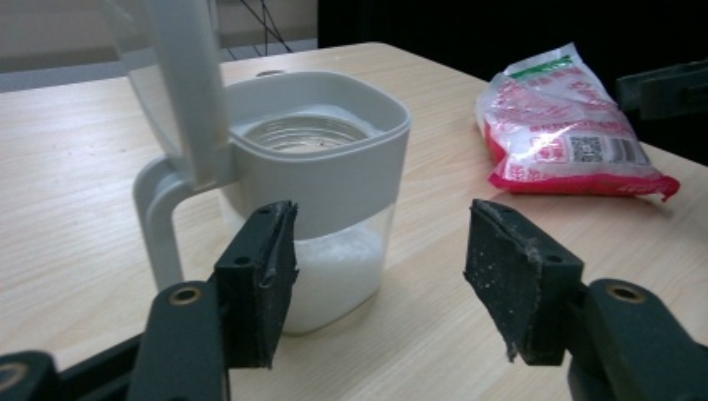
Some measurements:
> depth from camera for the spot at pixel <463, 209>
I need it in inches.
11 inches
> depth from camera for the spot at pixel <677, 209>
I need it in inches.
12 inches
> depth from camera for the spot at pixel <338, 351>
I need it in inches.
7 inches
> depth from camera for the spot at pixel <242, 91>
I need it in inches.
6 inches
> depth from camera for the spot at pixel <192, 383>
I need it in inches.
2 inches
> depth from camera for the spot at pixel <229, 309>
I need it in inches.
3 inches
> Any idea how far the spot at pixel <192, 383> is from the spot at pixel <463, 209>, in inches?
10 inches
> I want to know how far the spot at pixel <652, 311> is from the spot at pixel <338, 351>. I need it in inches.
6 inches
